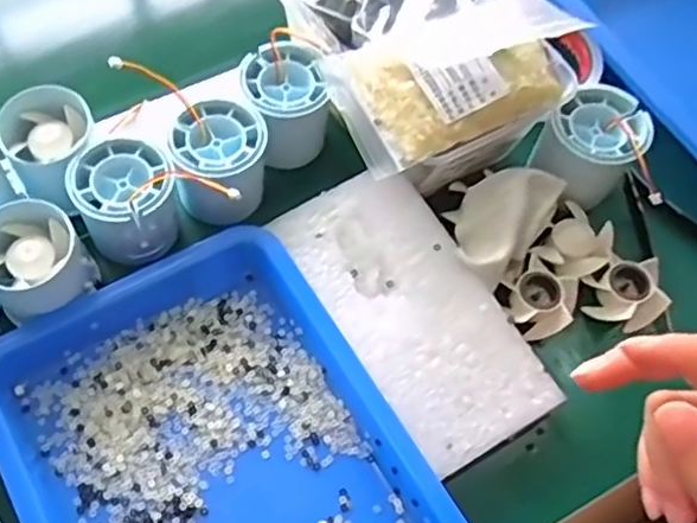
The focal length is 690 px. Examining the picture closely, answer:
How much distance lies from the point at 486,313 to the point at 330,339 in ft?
0.274

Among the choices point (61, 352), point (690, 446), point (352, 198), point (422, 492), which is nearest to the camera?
point (690, 446)

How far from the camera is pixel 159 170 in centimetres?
36.2

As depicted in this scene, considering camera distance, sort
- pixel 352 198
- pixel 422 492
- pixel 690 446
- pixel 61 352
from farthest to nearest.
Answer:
1. pixel 352 198
2. pixel 61 352
3. pixel 422 492
4. pixel 690 446

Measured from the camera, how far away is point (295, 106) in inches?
15.53

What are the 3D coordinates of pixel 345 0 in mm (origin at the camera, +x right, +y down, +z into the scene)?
(-3, -144, 395)

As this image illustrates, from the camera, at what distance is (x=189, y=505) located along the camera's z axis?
0.321m

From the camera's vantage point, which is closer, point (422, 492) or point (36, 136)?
point (422, 492)

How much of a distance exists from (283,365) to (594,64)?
0.292 meters

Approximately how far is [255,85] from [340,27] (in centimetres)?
5.8

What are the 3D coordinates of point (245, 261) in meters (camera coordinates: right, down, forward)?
(-0.059, 0.000, 0.392)

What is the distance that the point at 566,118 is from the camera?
40.6 cm

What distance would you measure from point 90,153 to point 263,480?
7.67 inches

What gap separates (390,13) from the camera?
379 millimetres

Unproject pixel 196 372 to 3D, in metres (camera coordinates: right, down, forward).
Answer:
(-0.081, 0.059, 0.355)

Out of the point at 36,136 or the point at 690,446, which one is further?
the point at 36,136

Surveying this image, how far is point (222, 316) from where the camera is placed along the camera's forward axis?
14.69 inches

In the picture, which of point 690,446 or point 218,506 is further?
point 218,506

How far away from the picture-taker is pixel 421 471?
32.1 cm

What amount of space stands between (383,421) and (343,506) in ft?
0.153

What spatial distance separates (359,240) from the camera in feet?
1.249

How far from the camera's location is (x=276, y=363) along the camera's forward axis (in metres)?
0.362

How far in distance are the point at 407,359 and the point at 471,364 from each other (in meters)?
0.033
